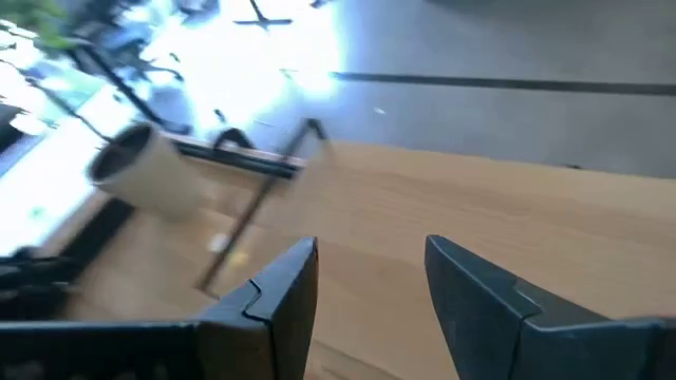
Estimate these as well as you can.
how much further is pixel x=166, y=114 than pixel x=507, y=222 from the cam
[m]

2.34 m.

Which is the more faraway one, pixel x=605, y=141 or pixel x=340, y=26?

Pixel x=340, y=26.

what is distance of pixel x=539, y=52 to the camera
[m]

1.80 m.

How much distance lies between pixel x=166, y=114 and pixel x=539, y=52, point to point? [m]

2.54 m.

